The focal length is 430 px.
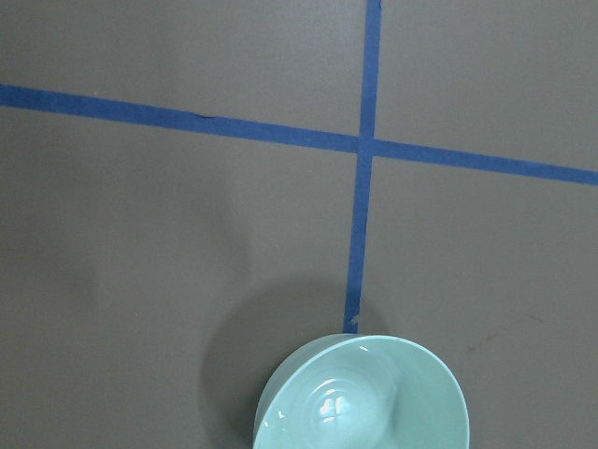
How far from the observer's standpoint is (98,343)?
0.723 ft

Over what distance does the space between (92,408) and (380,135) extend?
21.9cm

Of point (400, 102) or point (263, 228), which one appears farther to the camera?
point (400, 102)

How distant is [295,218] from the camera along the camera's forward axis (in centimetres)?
24.8

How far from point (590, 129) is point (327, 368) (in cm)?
25.3

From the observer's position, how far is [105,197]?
21.8cm

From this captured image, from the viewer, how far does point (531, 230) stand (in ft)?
0.979

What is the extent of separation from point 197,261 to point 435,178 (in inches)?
6.11

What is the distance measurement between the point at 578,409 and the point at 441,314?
0.474 ft

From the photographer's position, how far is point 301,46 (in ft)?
0.803

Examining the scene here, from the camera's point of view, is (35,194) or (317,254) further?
(317,254)

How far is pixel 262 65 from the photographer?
23.8cm

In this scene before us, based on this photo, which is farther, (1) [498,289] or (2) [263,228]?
(1) [498,289]

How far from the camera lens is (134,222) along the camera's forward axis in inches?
8.77

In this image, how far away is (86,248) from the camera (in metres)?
0.217

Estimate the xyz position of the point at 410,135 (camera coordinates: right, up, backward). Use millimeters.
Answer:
(69, 56, -269)

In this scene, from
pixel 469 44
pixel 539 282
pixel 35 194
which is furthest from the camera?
pixel 539 282

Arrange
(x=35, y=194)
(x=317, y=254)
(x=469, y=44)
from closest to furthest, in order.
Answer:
(x=35, y=194)
(x=317, y=254)
(x=469, y=44)

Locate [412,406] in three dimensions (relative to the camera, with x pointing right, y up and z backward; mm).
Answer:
(68, -108, -260)

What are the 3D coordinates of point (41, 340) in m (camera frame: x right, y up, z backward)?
(-0.127, -0.056, -0.213)

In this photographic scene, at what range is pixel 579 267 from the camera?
31.1 cm

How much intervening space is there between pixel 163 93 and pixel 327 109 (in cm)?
9.1

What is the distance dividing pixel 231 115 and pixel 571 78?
243mm
